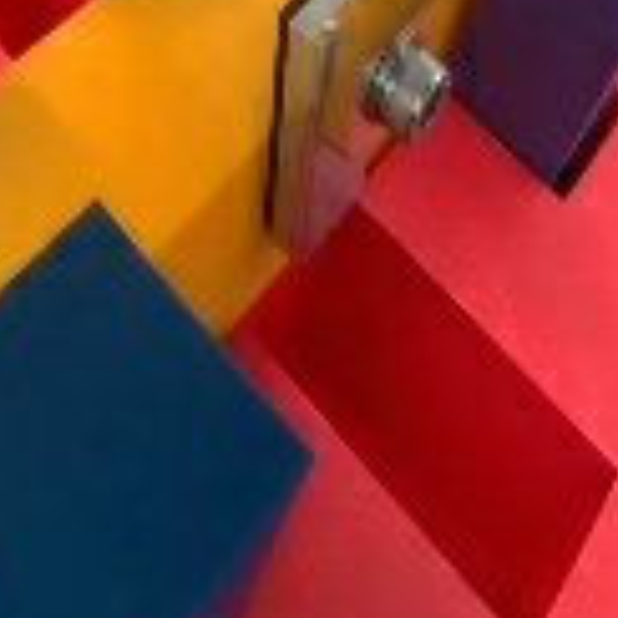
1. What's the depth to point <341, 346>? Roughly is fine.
7 in.
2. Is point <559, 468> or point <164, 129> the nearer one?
Point <164, 129>.
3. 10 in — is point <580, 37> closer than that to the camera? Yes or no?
Yes.
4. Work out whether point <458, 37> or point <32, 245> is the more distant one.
Point <458, 37>.
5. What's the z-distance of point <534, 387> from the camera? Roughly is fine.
6 in.
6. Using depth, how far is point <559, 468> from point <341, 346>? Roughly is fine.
2 in.
